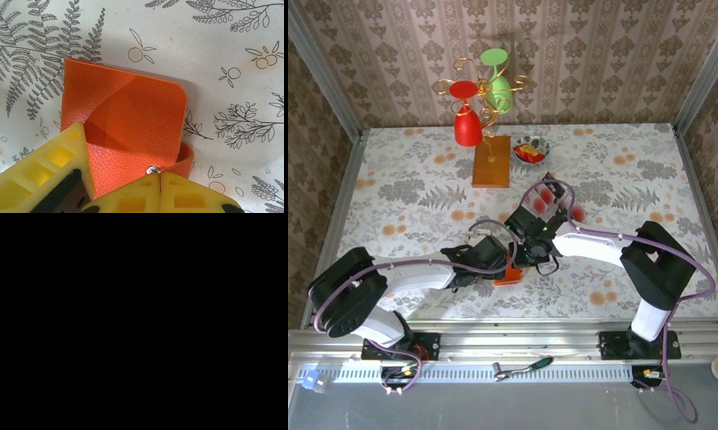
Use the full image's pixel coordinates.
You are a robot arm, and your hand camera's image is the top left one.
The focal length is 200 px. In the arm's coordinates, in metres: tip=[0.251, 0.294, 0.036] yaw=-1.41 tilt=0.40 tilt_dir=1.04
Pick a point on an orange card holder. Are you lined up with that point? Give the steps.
Orange card holder: at (131, 114)
Spot straight below the gripper: (168, 168)
Gap right in the picture: about -0.019 m
Gap up in the picture: about 0.030 m
Picture right, in the arm's axes = (cos(yaw), sin(yaw)) = (cos(-1.41), sin(-1.41)) = (0.160, -0.987)
Picture up, in the arm's axes = (-sin(yaw), cos(yaw)) = (0.987, 0.160)
Move = gap right * picture right + gap up * picture up = -0.019 * (0.160, -0.987) + 0.030 * (0.987, 0.160) = (0.027, 0.024) m
Target = tip + move = (0.251, 0.294) + (0.027, 0.024) = (0.278, 0.318) m
Length of the move = sqrt(0.027^2 + 0.024^2) = 0.036 m
Lined up (within 0.02 m)? 0.036 >= 0.02, so no
